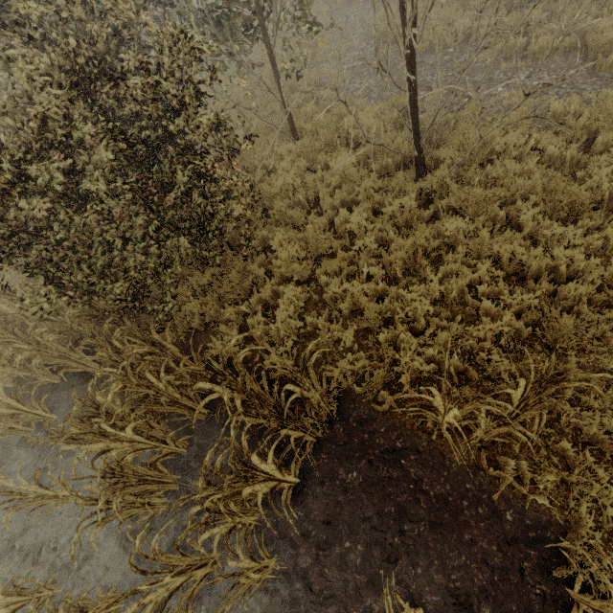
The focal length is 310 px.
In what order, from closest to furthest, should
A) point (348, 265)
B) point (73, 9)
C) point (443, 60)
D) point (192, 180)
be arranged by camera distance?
point (73, 9), point (192, 180), point (348, 265), point (443, 60)

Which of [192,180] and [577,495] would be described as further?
[192,180]

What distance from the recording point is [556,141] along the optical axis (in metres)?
5.69

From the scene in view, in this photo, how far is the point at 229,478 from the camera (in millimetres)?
2574

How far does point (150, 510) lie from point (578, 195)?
7.49 m

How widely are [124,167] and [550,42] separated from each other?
9.79m

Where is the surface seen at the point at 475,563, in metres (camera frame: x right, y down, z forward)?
(1.71, 2.60, 3.10)

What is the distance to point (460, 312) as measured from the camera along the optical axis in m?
4.55

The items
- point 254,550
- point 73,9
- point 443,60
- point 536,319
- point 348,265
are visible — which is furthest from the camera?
point 443,60

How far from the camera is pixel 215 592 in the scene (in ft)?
12.0

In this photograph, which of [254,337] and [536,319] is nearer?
[536,319]

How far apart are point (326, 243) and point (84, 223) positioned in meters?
3.69

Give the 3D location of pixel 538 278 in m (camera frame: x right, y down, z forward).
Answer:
(3.37, -0.41, 4.45)

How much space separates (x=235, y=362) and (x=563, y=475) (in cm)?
374

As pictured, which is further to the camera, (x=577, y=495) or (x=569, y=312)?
(x=569, y=312)

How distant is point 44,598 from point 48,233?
4.77 m

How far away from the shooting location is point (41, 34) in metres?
3.96

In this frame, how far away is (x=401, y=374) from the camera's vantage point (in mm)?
3969

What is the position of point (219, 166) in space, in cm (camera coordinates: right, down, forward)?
(-138, -223, 488)

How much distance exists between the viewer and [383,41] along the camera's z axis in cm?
1070

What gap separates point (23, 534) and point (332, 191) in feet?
26.5

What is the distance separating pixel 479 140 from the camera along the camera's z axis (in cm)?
479

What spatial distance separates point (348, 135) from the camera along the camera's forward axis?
8.03 metres
